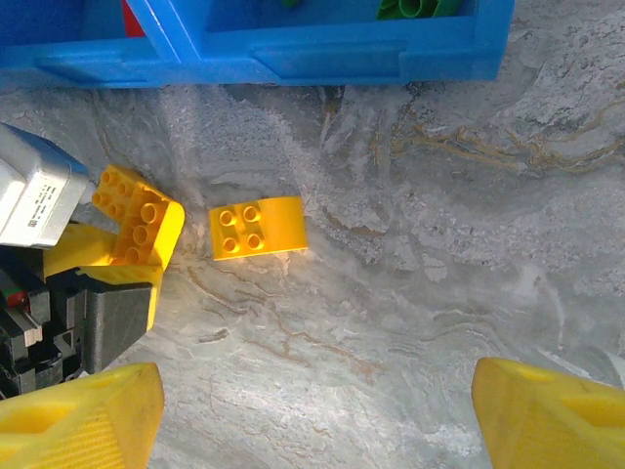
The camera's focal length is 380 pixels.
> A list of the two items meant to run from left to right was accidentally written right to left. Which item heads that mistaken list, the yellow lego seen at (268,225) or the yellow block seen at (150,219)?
The yellow lego.
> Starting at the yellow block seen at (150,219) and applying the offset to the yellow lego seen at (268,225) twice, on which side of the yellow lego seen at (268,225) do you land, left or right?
Right.
